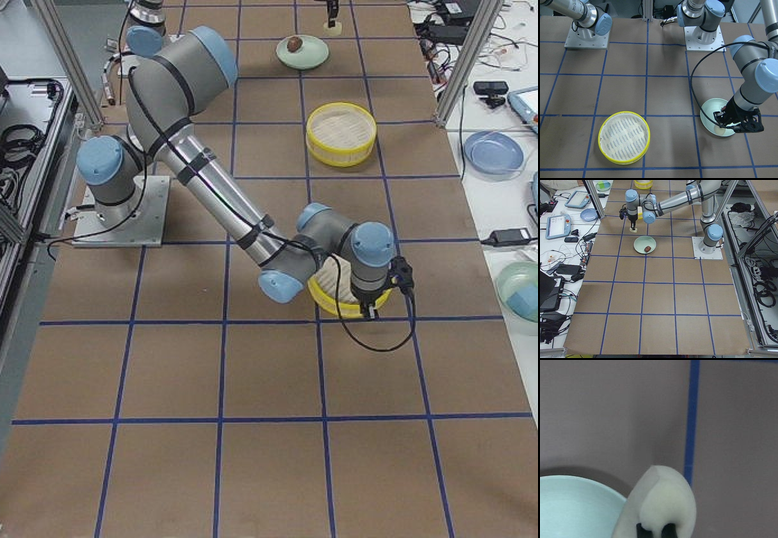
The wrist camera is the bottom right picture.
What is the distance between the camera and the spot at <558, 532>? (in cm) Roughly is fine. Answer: approx. 30 cm
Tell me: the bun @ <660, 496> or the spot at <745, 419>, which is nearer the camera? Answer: the bun @ <660, 496>
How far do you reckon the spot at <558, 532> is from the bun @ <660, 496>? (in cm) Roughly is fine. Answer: approx. 18 cm
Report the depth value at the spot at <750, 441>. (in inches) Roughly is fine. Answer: approx. 13 in
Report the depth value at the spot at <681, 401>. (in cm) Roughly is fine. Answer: approx. 31 cm
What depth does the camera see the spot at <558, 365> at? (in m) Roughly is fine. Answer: approx. 0.29 m
